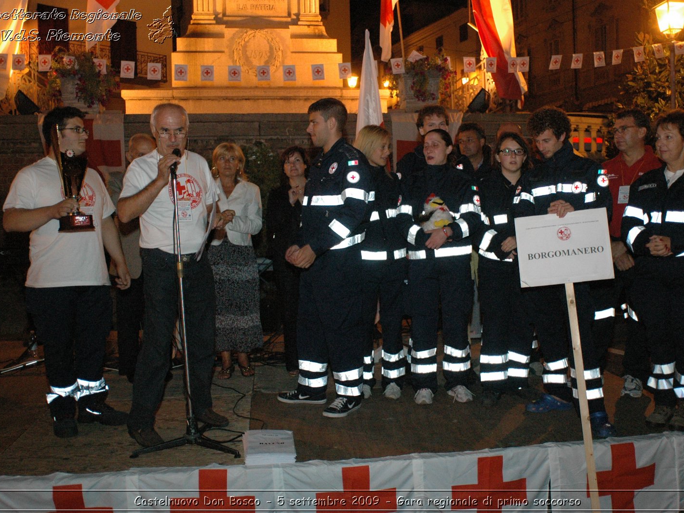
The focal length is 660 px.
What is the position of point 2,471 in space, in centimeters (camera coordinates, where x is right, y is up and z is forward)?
(-209, -133, 409)

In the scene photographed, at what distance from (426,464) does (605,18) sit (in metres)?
30.7

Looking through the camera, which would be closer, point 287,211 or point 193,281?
point 193,281

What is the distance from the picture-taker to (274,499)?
11.5 ft

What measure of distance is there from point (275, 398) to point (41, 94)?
39.2 ft

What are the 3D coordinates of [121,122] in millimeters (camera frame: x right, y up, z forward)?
(-3828, 2329, 11473)

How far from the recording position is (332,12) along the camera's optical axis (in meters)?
32.3

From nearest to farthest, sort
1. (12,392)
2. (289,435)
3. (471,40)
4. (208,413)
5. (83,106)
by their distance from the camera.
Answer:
(289,435), (208,413), (12,392), (83,106), (471,40)

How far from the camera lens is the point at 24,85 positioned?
14148mm

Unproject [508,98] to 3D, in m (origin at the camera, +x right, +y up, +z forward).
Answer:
(3.08, 2.93, 12.05)

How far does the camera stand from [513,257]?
529 cm

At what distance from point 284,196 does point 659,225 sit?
3.48 m

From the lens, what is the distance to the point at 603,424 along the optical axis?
456cm

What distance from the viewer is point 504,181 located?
224 inches

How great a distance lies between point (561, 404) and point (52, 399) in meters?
3.88

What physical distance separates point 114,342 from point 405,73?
729cm

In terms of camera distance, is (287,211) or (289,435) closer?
(289,435)

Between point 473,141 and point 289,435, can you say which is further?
point 473,141

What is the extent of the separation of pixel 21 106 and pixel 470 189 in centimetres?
897

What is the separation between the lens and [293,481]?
3.53 meters

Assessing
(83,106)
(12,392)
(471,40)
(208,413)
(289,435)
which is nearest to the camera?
(289,435)

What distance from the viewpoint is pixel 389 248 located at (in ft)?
18.6

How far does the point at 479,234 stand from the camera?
18.1 ft
